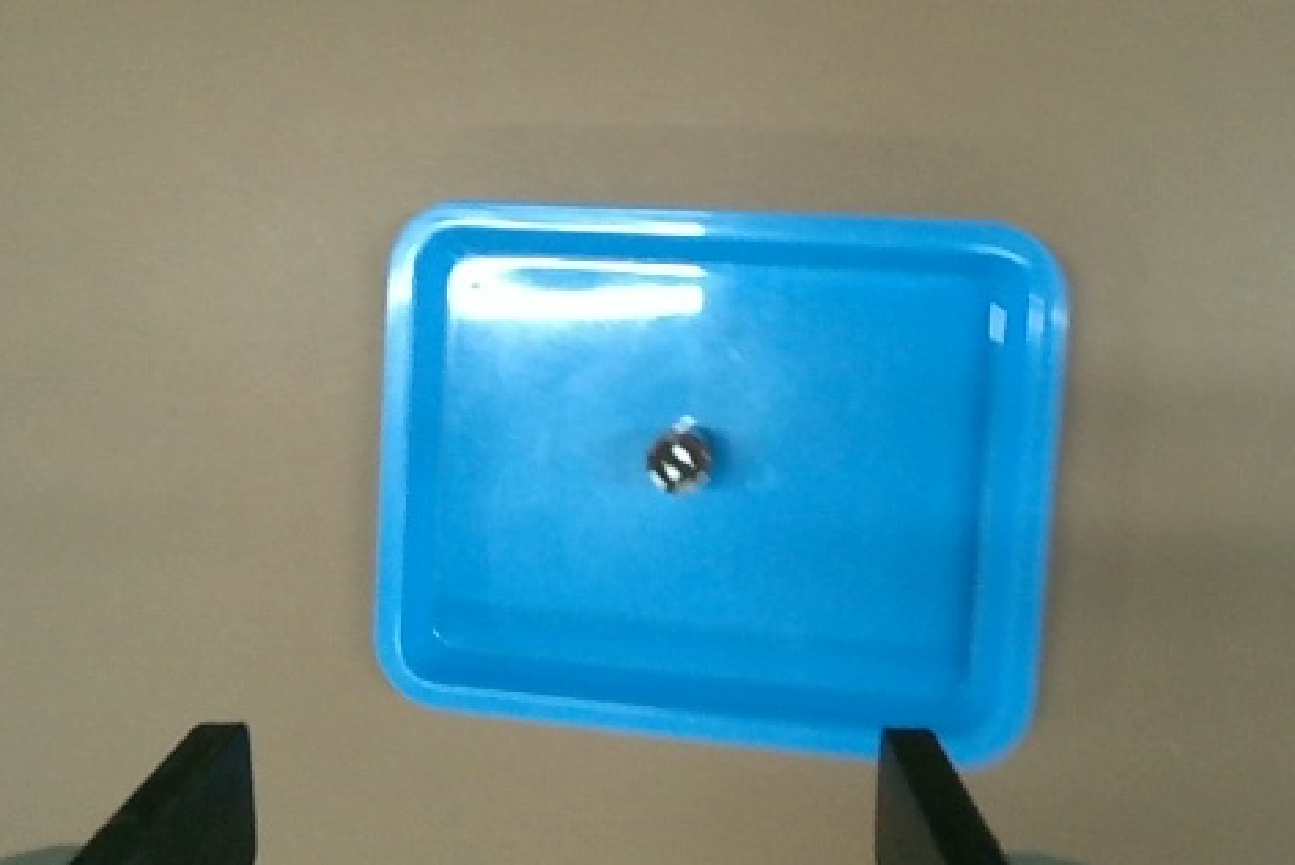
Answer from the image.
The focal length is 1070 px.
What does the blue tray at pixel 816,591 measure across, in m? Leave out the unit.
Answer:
0.336
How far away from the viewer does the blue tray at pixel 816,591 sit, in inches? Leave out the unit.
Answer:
21.7
